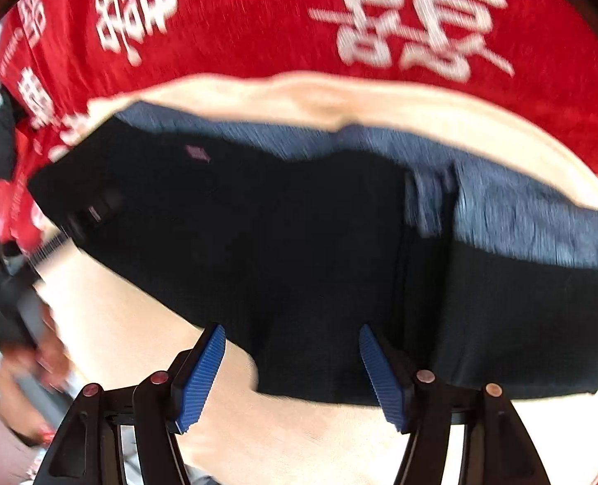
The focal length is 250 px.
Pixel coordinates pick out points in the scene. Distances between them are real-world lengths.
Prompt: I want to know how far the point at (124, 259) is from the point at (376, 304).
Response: The distance of the point at (124, 259) from the point at (376, 304) is about 22.5 cm.

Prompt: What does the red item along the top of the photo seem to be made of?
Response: It seems to be made of soft, plush fabric.

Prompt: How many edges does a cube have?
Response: Twelve edges

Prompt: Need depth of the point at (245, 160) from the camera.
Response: Relative to the camera, the point at (245, 160) sits at a depth of 21.0 cm.

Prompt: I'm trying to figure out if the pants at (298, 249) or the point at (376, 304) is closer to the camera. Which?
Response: Of the point at (376, 304) and the pants at (298, 249), the one nearer the lens is the point at (376, 304).

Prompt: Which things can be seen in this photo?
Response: Dark garment, red patterned fabric, pale surface, gripper fingers, part of a hand

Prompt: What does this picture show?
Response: A two-fingered gripper with blue pads is held over a black and blue-grey garment on a pale surface, with red fabric bearing white characters behind it.

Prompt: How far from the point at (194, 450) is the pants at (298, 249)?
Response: Between the pants at (298, 249) and the point at (194, 450), the distance is 24.2 cm.

